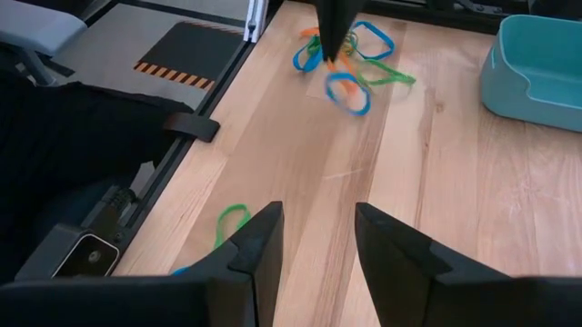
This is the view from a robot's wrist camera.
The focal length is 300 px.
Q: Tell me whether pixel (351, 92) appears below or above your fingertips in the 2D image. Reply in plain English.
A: In the 2D image, pixel (351, 92) is above the fingertips.
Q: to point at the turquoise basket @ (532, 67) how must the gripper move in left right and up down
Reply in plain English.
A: To line the gripper up with the turquoise basket @ (532, 67), it should move 10.7 inches right and 1.7 inches up.
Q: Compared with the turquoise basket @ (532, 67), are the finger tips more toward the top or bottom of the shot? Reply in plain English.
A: The finger tips are closer to the bottom edge than the turquoise basket @ (532, 67).
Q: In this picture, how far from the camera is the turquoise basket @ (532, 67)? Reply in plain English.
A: The photo places the turquoise basket @ (532, 67) at a depth of 13.6 inches.
